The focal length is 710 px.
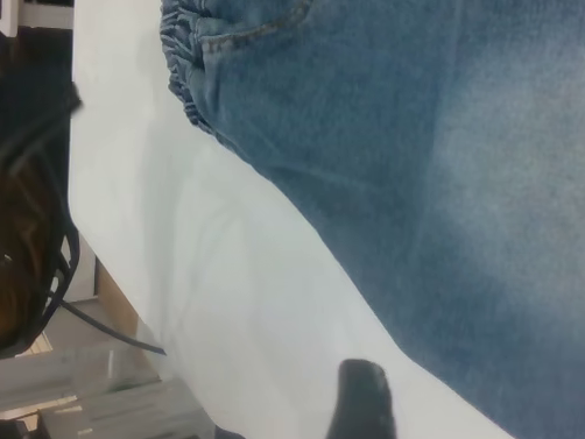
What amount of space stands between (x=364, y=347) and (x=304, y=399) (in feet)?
0.248

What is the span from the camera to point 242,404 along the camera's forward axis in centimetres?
52.1

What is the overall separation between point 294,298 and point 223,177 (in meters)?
0.122

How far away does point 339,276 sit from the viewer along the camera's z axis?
408mm

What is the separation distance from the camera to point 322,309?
0.425m

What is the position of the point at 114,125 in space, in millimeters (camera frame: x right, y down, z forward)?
(-178, -95, 709)

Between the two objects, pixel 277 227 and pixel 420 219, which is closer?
pixel 420 219

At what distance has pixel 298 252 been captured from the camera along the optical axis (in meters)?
0.443

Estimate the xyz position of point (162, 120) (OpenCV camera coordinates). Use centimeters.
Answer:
(-11.2, -8.6, 61.1)

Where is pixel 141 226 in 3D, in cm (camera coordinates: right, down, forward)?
(-14.4, 0.7, 67.2)

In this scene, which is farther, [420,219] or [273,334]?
[273,334]

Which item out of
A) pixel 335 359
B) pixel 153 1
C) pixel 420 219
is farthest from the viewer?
pixel 153 1

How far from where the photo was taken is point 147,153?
0.644 m

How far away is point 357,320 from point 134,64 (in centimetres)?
37.4

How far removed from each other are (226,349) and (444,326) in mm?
287

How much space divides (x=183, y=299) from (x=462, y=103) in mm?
390

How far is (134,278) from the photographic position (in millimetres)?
699

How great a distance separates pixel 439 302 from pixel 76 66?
2.082ft

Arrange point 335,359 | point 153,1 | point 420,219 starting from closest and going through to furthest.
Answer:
point 420,219 → point 335,359 → point 153,1

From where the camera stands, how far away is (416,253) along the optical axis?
0.944 ft

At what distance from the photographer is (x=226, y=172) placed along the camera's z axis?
0.519 meters

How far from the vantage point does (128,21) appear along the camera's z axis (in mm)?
658
